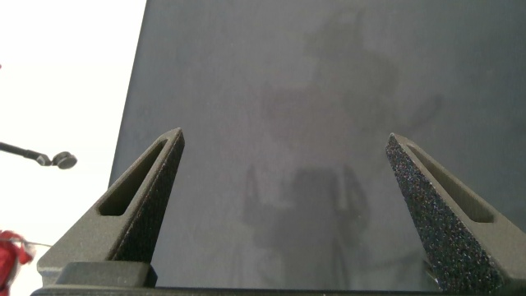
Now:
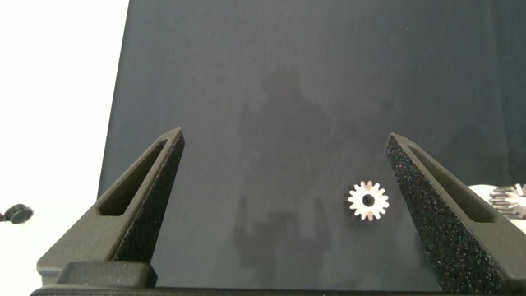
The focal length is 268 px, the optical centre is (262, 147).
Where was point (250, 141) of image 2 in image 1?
[299, 150]
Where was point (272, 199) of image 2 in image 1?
[319, 234]
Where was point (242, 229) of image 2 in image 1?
[274, 265]
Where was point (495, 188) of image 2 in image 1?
out of view
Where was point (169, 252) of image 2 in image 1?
[182, 274]
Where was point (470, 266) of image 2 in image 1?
on the gripper
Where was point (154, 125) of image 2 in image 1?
[177, 110]
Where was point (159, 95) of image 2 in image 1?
[187, 71]
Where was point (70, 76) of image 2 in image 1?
[86, 35]
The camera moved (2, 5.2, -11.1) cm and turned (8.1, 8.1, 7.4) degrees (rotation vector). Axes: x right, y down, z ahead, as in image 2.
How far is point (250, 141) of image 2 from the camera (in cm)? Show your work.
Same point in image 1: (299, 150)
Lens distortion: small
With the camera's turn undone = (299, 150) rotated by (-8.1, -8.1, -7.4) degrees = (264, 186)
Disparity in y = 186 - 141 = 45 px
Pixels from centre = 186 - 147 = 39 px
Depth = (focal length · move down - pixels from centre · move ahead) / disparity = (268 · 5.2 - 39 · (-11.1)) / 45 = (1393.6 - (-432.9)) / 45 = 1826.5 / 45 = 40.6 cm
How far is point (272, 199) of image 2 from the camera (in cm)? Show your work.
Same point in image 1: (319, 234)
Lens distortion: small
With the camera's turn undone = (319, 234) rotated by (-8.1, -8.1, -7.4) degrees = (296, 269)
Disparity in y = 269 - 199 = 70 px
Pixels from centre = 269 - 147 = 122 px
Depth = (focal length · move down - pixels from centre · move ahead) / disparity = (268 · 5.2 - 122 · (-11.1)) / 70 = (1393.6 - (-1354.2)) / 70 = 2747.8 / 70 = 39.3 cm
